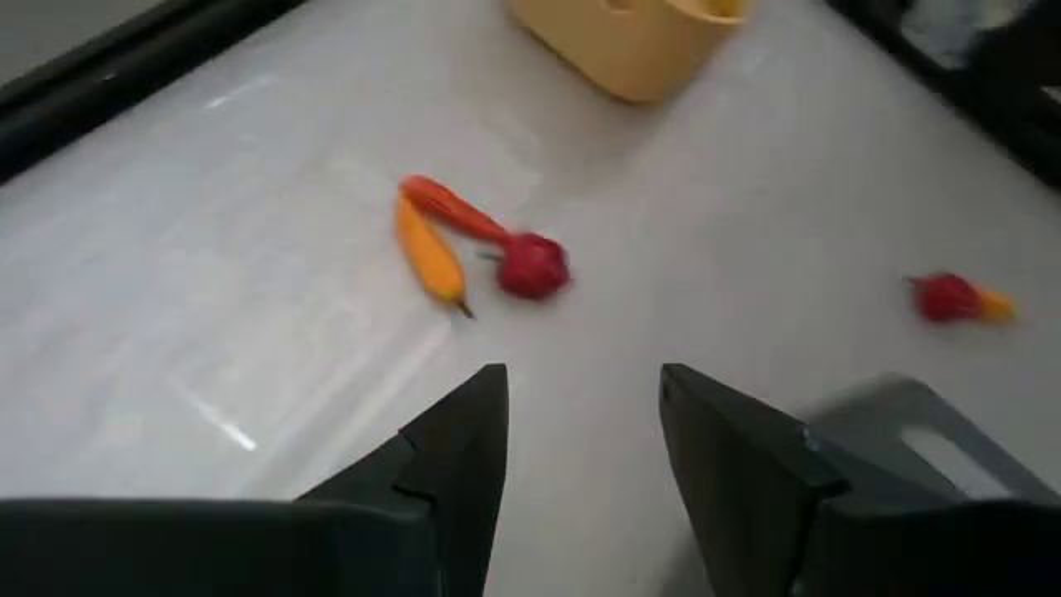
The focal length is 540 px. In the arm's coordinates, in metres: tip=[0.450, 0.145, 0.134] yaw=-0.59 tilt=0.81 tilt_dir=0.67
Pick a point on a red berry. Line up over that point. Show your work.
Red berry: pixel (534, 264)
Where the gripper would land: (465, 471)
Offset right in the picture ≈ 0.023 m
Offset up in the picture ≈ 0.088 m
Picture right, in the arm's axes = (cos(yaw), sin(yaw)) = (cos(-0.59), sin(-0.59)) = (0.831, -0.556)
Picture up, in the arm's axes = (-sin(yaw), cos(yaw)) = (0.556, 0.831)
Move = offset right × picture right + offset up × picture up = 0.023 × (0.831, -0.556) + 0.088 × (0.556, 0.831) = (0.068, 0.060) m
Goal = tip + move = (0.450, 0.145) + (0.068, 0.060) = (0.518, 0.205) m
Distance to move = √(0.068² + 0.060²) = 0.091 m
Lined up to begin with (within 0.02 m)? 0.091 ≥ 0.02, so no
